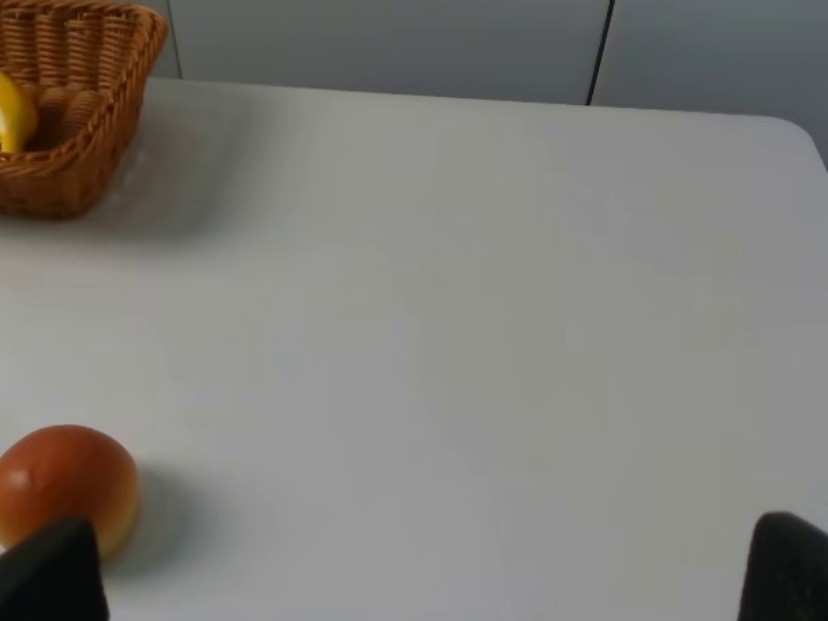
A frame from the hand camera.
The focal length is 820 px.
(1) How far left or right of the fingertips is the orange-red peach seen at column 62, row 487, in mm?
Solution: Should be 147 millimetres to the left.
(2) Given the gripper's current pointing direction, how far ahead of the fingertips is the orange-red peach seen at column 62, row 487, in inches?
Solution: About 8.3 inches.
